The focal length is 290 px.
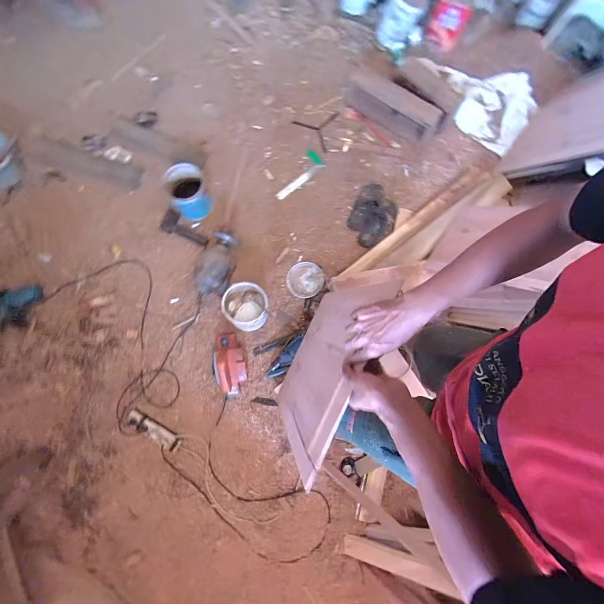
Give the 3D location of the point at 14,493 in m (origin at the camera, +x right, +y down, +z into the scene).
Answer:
(-1.224, 0.813, 1.230)

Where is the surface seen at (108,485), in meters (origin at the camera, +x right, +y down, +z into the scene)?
(-0.893, 0.847, 1.336)

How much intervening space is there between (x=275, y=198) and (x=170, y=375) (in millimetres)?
1064

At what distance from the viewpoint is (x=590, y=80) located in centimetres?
179.2

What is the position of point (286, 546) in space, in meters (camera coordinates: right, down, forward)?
(-0.066, 1.079, 1.283)

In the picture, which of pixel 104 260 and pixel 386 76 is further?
pixel 386 76

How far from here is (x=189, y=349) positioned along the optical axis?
4.598ft

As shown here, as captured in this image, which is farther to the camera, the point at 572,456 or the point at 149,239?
the point at 149,239

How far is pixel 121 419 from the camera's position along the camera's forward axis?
130.1 centimetres

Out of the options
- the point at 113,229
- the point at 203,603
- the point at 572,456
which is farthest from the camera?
the point at 113,229

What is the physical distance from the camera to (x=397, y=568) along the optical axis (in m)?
1.101

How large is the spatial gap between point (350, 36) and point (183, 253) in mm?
1795

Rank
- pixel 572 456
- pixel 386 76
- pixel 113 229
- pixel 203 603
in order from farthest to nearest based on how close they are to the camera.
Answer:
pixel 386 76
pixel 113 229
pixel 203 603
pixel 572 456

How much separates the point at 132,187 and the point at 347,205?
1216 mm

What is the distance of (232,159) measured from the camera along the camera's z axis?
165.8 cm

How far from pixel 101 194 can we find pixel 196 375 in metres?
1.141

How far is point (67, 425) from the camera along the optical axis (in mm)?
1354

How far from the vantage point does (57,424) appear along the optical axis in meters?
1.344

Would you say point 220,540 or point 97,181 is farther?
point 97,181

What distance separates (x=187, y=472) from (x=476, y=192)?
6.503 ft

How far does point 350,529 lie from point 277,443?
46.6cm

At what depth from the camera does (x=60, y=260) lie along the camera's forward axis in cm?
151.8

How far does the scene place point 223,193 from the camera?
1.578 meters
